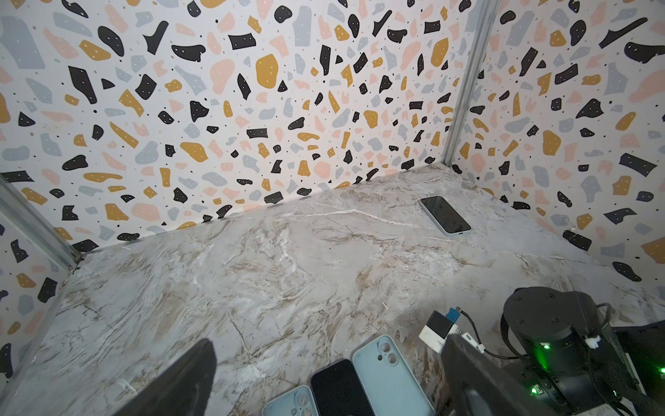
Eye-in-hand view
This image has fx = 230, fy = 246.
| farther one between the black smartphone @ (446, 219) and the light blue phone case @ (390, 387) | the black smartphone |
